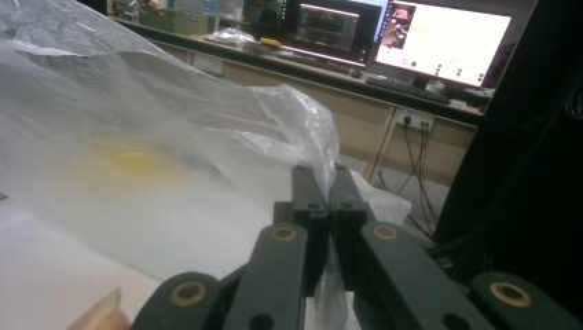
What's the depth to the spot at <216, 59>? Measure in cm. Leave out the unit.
168.8
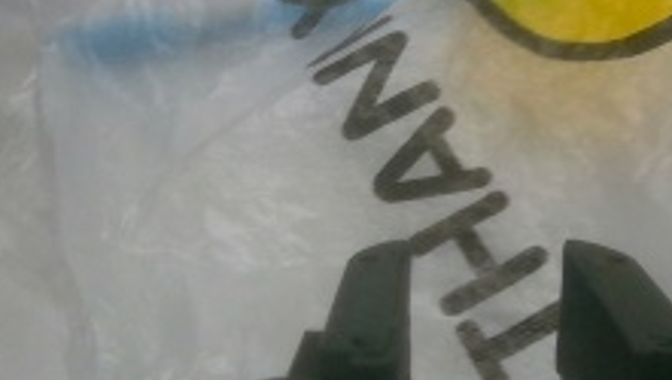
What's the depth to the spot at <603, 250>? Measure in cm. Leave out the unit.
9.8
